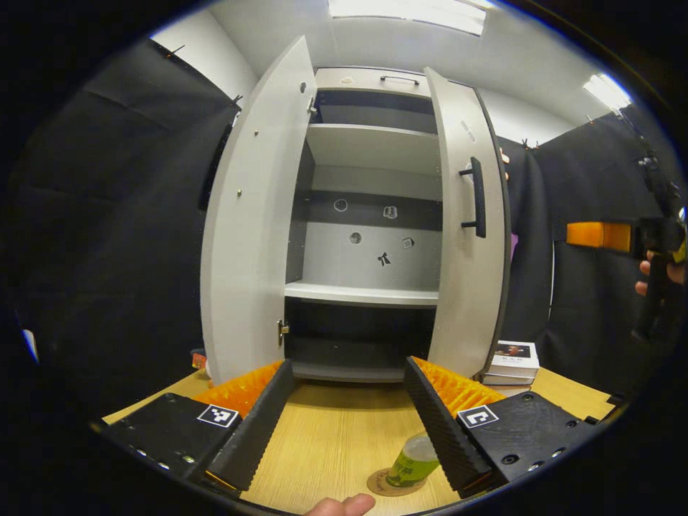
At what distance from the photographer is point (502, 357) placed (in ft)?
1.56

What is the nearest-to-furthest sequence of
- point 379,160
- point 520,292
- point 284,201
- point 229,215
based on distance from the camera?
point 229,215
point 284,201
point 379,160
point 520,292

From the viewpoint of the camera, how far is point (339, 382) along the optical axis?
22.84 inches

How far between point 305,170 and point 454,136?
39.7 centimetres

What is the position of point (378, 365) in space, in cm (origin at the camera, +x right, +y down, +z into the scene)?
(7.9, 29.0, 48.3)

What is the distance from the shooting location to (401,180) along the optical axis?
0.70m

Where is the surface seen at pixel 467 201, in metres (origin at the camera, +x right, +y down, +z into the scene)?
(0.199, -0.105, 0.322)

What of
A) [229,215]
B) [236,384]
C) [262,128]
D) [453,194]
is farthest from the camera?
[453,194]

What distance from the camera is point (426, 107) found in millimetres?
497

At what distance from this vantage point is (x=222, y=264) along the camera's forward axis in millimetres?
203

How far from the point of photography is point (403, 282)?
703 mm

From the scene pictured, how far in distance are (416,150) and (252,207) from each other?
19.67 inches

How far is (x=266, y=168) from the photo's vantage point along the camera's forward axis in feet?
0.94

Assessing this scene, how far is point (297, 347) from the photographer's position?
1.817ft

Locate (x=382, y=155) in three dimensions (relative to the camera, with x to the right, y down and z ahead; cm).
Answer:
(11.1, -34.4, 61.1)

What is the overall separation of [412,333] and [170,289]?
0.86m

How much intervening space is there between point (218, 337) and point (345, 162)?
2.200 ft

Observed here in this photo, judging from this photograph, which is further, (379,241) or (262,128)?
(379,241)

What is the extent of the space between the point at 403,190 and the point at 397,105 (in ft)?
1.05

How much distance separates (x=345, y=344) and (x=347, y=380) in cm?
19.5

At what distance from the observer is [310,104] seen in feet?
1.44

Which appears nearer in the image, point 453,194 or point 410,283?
point 453,194
